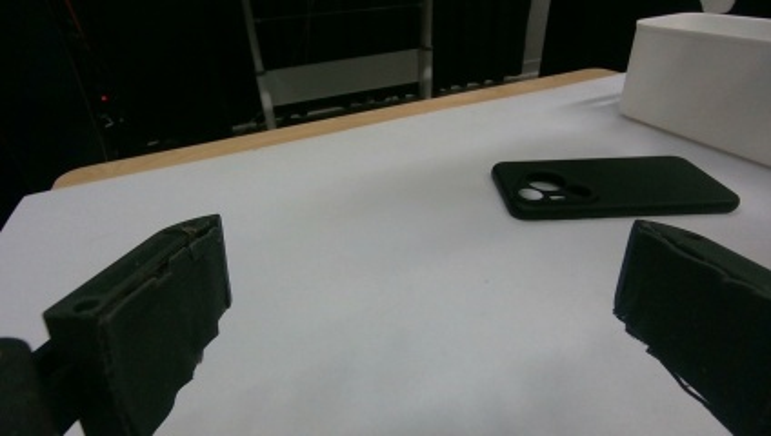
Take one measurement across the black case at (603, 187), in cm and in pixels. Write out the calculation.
Physical size ≈ 16.6 cm
Endpoints: (499, 192), (719, 183)
Size in the image = √((719 - 499)² + (192 - 183)²) = 220 px
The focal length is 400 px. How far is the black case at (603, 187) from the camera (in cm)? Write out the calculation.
Distance from the camera = focal length · physical size / size in the image = 400 · 16.6 / 220 = 30.2 cm
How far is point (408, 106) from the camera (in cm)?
55.5
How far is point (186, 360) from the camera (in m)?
0.074
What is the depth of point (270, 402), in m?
0.176
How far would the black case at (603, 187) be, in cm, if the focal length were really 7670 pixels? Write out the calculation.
Distance from the camera = focal length · physical size / size in the image = 7670 · 16.6 / 220 = 578.7 cm
